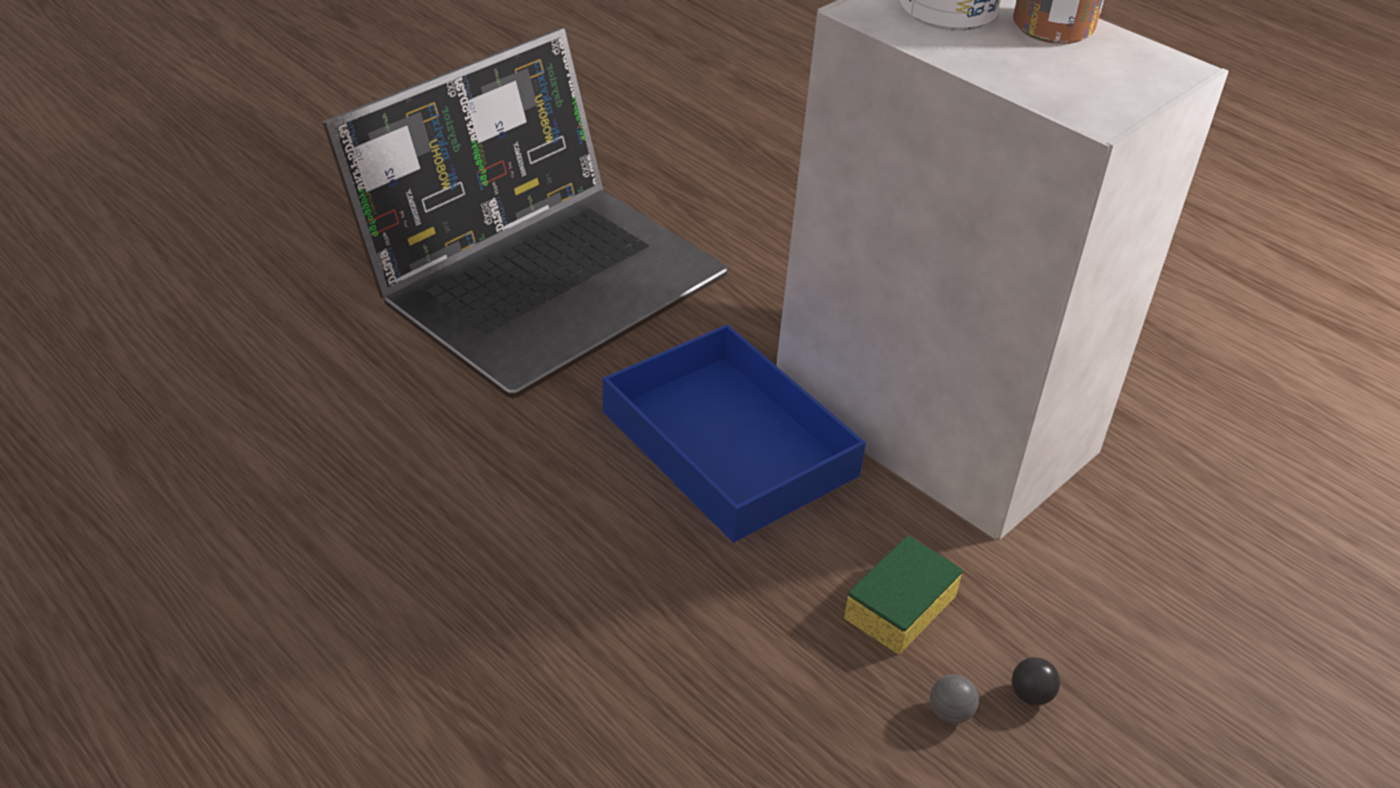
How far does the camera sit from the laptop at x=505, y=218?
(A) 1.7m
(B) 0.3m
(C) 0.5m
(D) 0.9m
A
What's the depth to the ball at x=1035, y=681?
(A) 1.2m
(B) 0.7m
A
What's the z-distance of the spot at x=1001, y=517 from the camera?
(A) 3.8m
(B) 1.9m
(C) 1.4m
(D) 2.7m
C
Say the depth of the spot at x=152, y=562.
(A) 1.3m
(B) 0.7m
A
